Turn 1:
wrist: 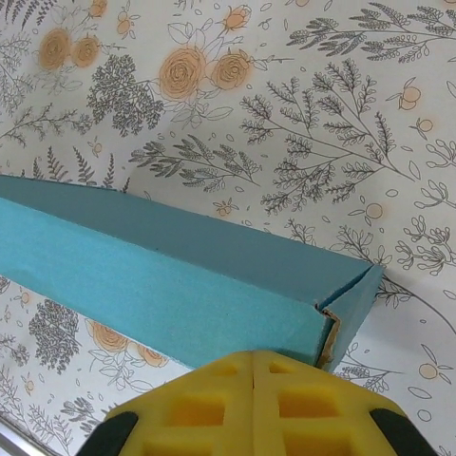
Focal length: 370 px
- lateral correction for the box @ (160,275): Left.
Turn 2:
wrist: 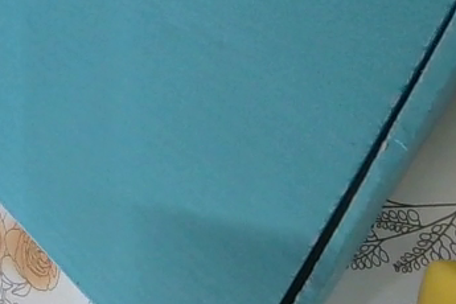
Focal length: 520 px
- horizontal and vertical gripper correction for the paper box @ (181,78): 0.5 cm to the right, then 2.2 cm up.
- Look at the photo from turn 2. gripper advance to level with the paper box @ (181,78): 4.4 cm.
